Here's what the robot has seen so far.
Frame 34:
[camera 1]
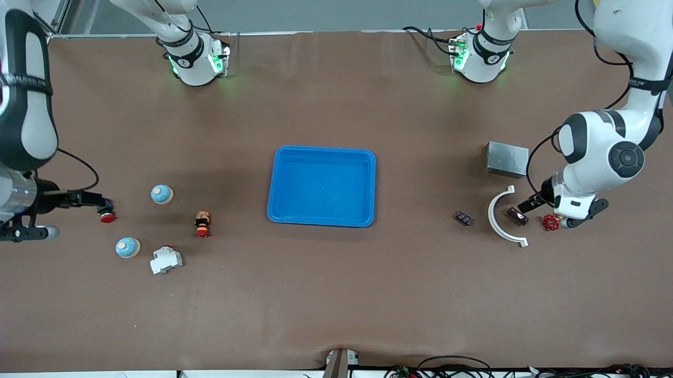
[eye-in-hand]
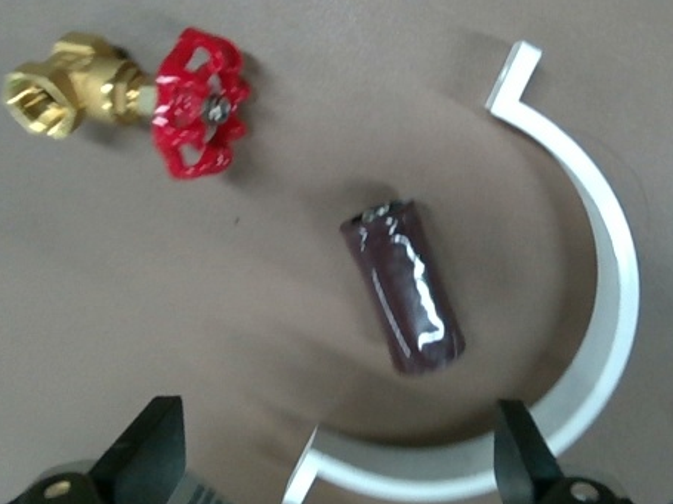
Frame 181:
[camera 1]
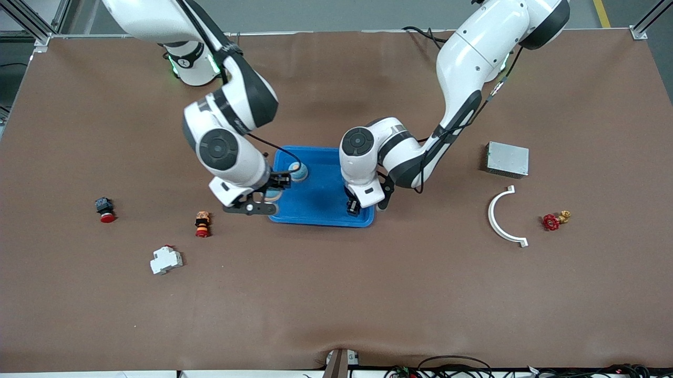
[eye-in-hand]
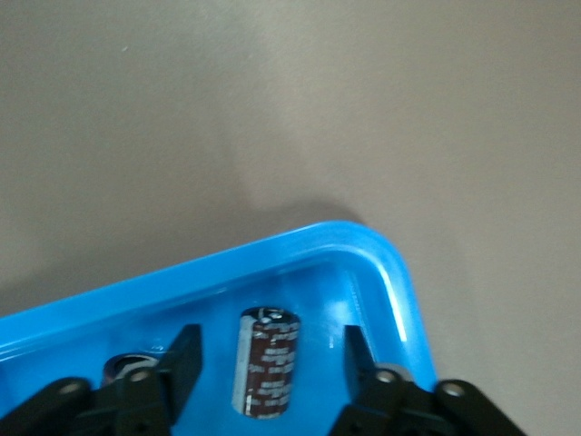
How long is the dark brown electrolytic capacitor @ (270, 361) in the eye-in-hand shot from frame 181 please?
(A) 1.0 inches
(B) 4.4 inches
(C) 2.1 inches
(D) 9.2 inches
C

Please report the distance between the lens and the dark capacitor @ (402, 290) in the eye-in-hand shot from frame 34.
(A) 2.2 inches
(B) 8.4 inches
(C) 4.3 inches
B

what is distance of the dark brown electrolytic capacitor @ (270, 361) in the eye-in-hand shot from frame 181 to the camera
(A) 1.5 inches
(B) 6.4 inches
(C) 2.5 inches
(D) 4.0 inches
B

